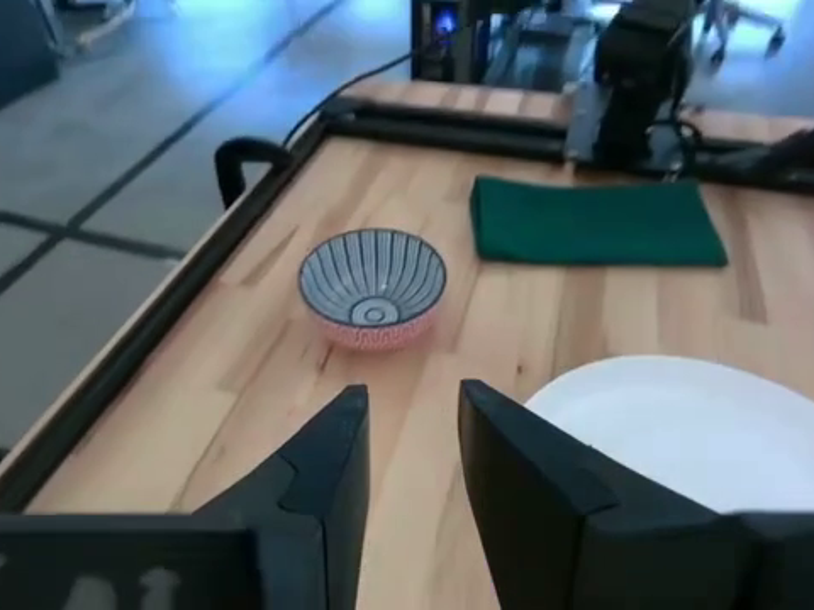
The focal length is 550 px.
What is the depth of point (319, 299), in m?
0.460
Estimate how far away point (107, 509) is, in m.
0.370
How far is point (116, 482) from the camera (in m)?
0.385
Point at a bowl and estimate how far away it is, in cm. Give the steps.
Position in the image: (372, 277)
Edges: (301, 289), (443, 289)
Apparent span = 443 - 301 = 142 px
Physical span ≈ 11.5 cm
Depth = focal length × physical span / apparent span = 550 × 11.5 / 142 = 44.5 cm
